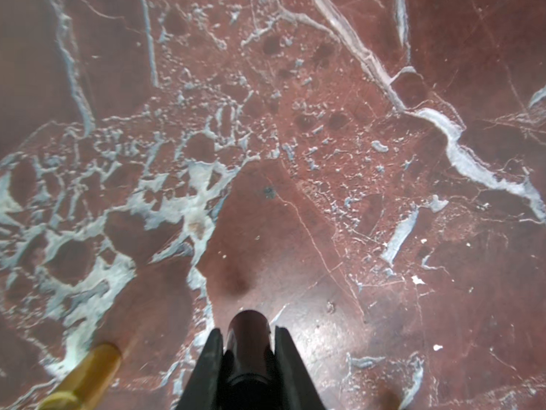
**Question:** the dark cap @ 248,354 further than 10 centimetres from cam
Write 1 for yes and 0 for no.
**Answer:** 0

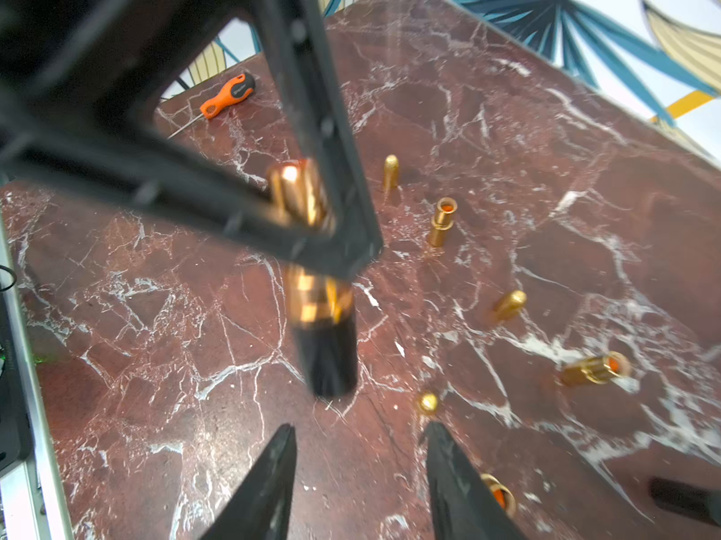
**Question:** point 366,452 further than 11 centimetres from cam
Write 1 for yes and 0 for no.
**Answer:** 1

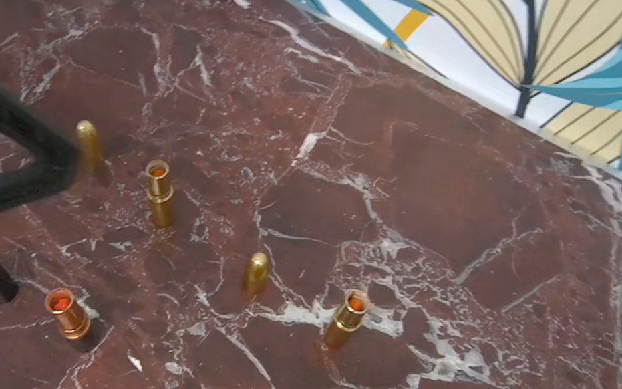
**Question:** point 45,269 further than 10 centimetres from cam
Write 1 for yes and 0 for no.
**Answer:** 1

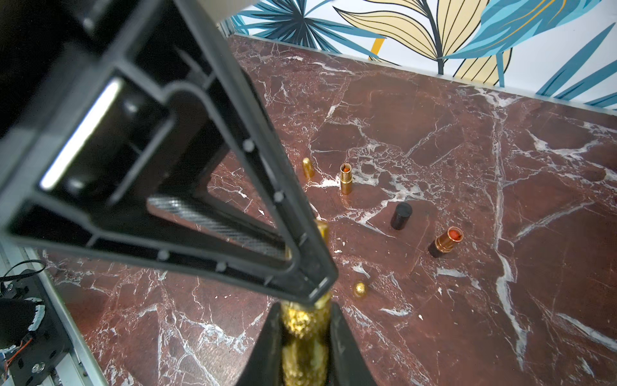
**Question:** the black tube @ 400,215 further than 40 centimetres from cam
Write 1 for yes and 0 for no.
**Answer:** 0

